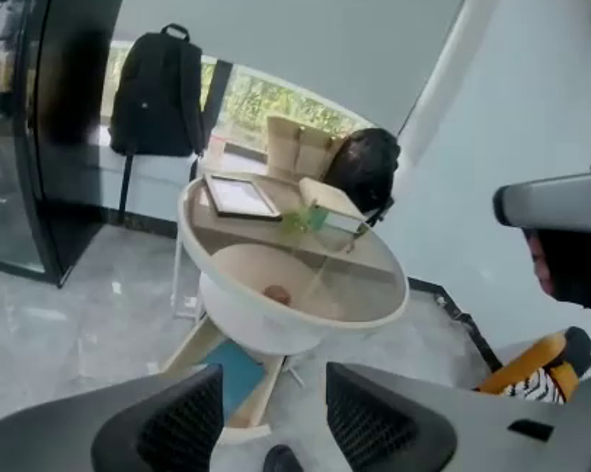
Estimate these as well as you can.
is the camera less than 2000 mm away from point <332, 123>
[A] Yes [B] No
[A]

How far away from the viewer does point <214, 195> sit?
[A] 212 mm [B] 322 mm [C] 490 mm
[C]

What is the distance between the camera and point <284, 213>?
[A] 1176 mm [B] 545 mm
[B]

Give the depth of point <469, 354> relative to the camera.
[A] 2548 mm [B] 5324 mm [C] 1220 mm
[C]

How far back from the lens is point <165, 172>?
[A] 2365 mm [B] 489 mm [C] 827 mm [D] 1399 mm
[C]

